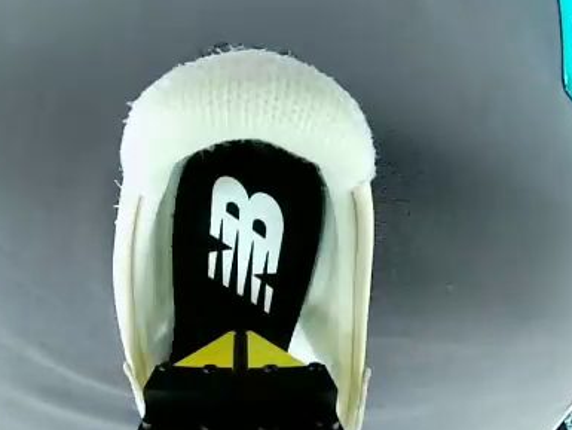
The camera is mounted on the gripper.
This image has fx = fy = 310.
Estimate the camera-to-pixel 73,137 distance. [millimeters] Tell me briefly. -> Along the camera's viewing axis, pixel 73,137 is 136 mm out.
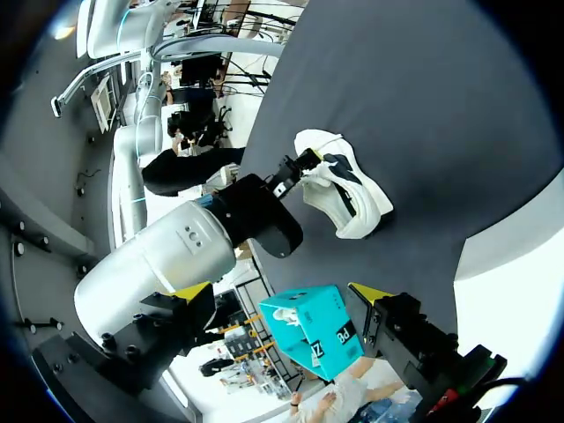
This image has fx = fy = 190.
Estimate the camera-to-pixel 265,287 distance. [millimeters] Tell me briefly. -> Along the camera's viewing axis, pixel 265,287 is 3328 mm out.
